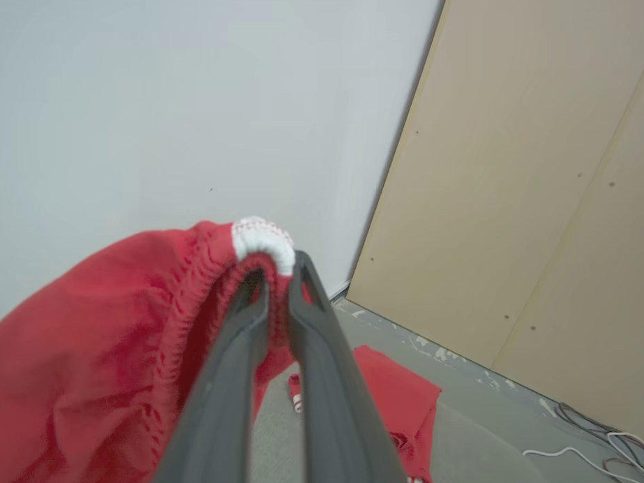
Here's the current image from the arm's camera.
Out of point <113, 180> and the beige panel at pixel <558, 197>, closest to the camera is point <113, 180>.
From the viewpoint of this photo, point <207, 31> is 45cm away.
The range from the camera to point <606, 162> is 88cm.
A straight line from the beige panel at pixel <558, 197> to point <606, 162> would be 12cm long.
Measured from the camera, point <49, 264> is 35cm away.
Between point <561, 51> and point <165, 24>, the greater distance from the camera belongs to point <561, 51>.
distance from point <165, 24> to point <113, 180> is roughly 20cm
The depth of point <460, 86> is 98cm.
